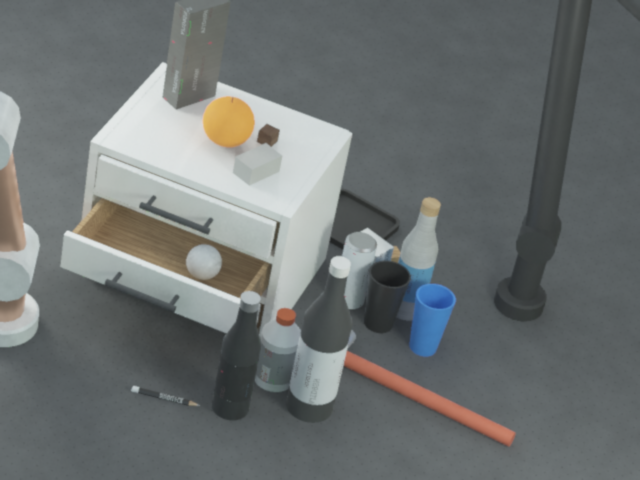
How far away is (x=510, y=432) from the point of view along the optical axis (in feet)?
10.798

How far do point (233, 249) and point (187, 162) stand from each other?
0.195m

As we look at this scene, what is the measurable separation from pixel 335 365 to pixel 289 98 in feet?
2.907

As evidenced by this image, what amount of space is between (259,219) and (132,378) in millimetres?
328

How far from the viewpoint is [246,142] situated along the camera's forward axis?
11.015ft

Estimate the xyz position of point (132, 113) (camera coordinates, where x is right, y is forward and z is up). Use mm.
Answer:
(-306, 3368, 206)

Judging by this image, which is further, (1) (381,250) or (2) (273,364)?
(1) (381,250)

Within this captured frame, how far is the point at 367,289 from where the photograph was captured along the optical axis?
3.433 meters

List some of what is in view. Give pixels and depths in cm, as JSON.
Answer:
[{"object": "cup", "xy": [430, 318], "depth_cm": 337.6}, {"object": "cube", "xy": [268, 135], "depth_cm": 334.1}]

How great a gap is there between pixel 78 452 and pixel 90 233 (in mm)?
398

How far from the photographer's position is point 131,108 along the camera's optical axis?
3378mm

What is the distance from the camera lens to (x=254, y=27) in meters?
4.123

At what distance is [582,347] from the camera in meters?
3.522

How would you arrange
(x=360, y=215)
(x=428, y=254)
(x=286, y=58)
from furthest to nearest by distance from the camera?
(x=286, y=58) > (x=360, y=215) > (x=428, y=254)

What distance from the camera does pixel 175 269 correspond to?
334.6 centimetres

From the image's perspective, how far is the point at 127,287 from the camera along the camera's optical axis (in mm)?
3234

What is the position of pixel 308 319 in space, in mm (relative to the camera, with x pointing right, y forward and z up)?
(-18, 3167, -122)

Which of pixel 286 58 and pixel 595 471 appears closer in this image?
pixel 595 471
